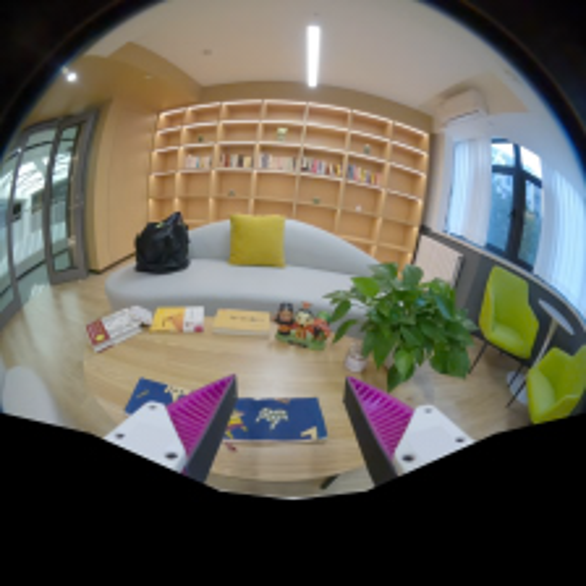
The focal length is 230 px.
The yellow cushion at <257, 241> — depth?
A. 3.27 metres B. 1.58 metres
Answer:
B. 1.58 metres
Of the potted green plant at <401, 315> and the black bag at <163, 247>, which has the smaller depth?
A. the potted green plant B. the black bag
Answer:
A. the potted green plant
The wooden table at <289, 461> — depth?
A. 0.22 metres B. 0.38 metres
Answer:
B. 0.38 metres
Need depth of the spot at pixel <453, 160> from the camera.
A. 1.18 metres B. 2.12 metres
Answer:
B. 2.12 metres
